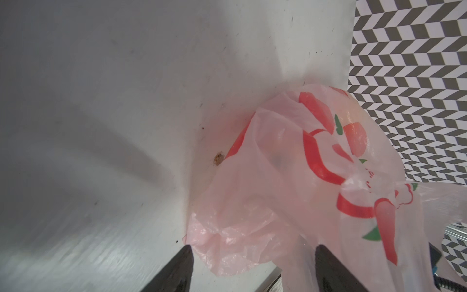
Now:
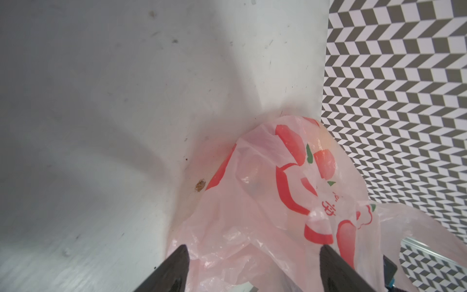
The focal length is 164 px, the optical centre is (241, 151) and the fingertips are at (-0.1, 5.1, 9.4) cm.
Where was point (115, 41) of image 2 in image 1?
out of view
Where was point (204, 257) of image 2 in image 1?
[225, 231]
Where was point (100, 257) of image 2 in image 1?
[121, 226]
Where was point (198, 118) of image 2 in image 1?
[213, 82]
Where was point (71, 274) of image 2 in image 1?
[94, 240]
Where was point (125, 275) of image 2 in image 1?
[147, 246]
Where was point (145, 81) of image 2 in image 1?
[152, 31]
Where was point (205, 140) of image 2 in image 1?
[221, 108]
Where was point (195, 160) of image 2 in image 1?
[212, 130]
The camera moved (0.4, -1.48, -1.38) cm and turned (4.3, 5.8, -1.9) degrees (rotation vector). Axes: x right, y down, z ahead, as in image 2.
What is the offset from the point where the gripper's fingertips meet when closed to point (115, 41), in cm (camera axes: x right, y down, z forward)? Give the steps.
In image 1: out of view, so can't triangulate
Estimated depth ≈ 8.0 cm
Right of the camera ≈ -6.2 cm
Down from the camera ≈ -5.1 cm
Offset = (right, down, depth) - fingertips = (-6.2, -5.1, 8.0) - (-0.1, 5.1, 9.4) = (-6.1, -10.2, -1.4) cm
Between the fingers? no
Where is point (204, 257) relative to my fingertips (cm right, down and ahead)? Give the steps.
In image 1: (225, 231)
Lens distortion: small, but non-square pixels can throw off triangulation
Estimated depth ≈ 12.5 cm
Right of the camera ≈ -2.8 cm
Down from the camera ≈ 7.6 cm
Offset = (right, down, depth) - fingertips = (-2.8, 7.6, 12.5) - (-0.1, 5.1, 9.4) = (-2.7, 2.5, 3.1) cm
Between the fingers? no
